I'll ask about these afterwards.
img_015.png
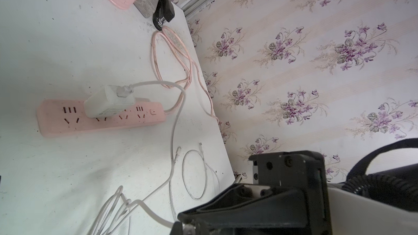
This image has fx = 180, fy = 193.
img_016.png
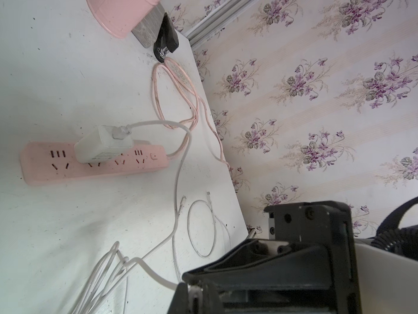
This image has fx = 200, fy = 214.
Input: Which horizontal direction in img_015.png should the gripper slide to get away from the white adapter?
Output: right
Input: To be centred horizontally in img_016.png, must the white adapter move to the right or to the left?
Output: right
